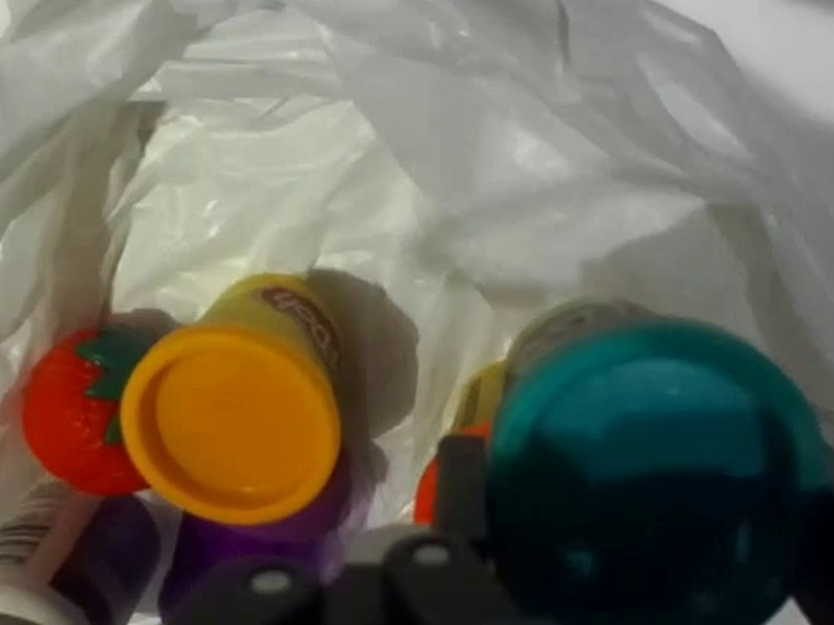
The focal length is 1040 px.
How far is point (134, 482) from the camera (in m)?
0.275
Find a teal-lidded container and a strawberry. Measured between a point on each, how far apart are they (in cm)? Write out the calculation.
Teal-lidded container: pixel (655, 465), depth ≈ 15.0 cm
Strawberry: pixel (77, 421), depth ≈ 26.4 cm
Gap across the image ≈ 12.4 cm
Depth gap = 26.4 - 15.0 = 11.4 cm
Straight-line distance = sqrt(gap across the image^2 + depth gap^2) = sqrt(12.4^2 + 11.4^2) = 16.8 cm
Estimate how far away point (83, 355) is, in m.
0.265
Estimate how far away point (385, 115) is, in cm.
23.3
